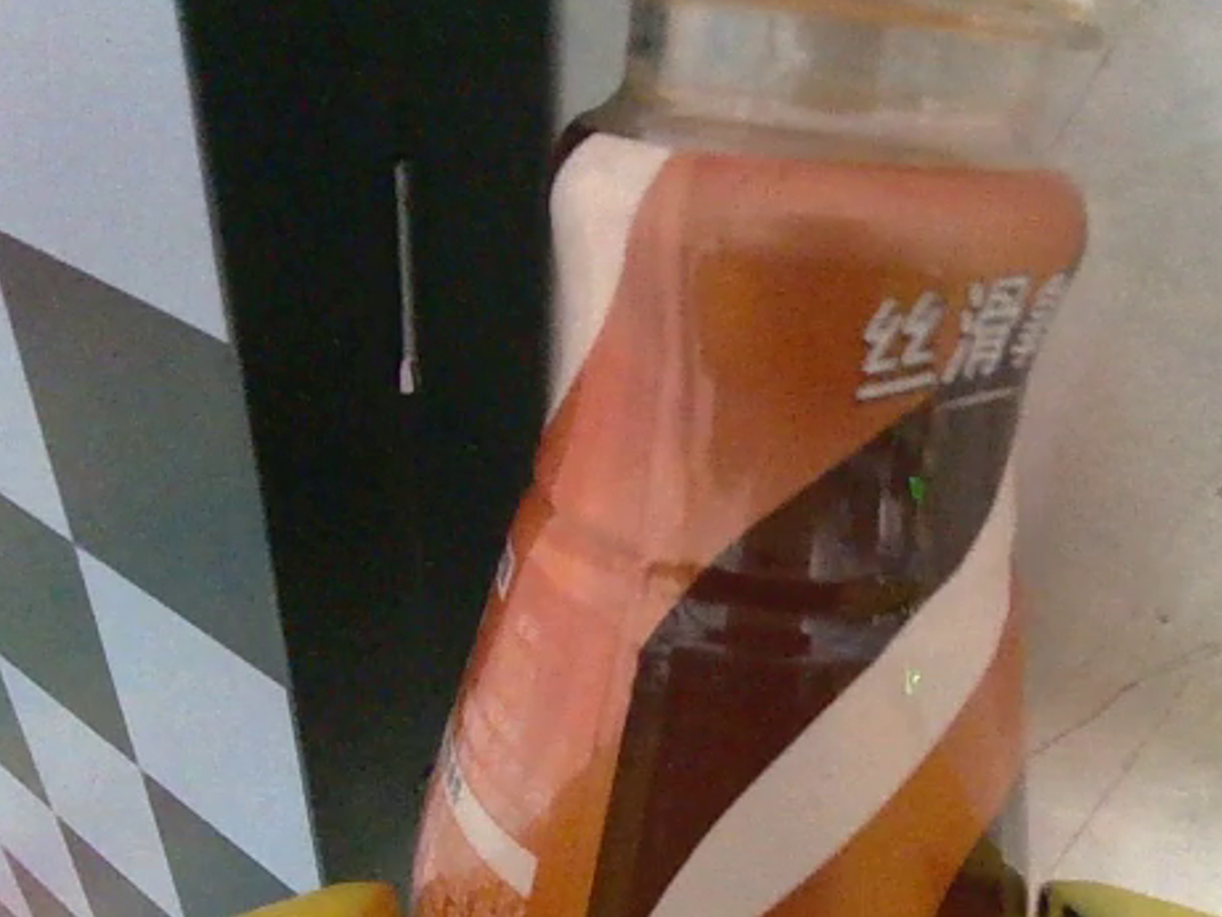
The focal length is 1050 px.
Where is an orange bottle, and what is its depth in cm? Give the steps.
Position in the image: (724, 897)
Edges: (514, 521), (1008, 562)
Apparent span = √((1008 − 514)² + (562 − 521)²) = 496 px
Physical span ≈ 3.5 cm
Distance from the camera = focal length × physical span / apparent span = 1050 × 3.5 / 496 = 7.4 cm
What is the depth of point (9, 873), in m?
0.235
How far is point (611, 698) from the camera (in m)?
0.069
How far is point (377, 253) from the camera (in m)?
0.091
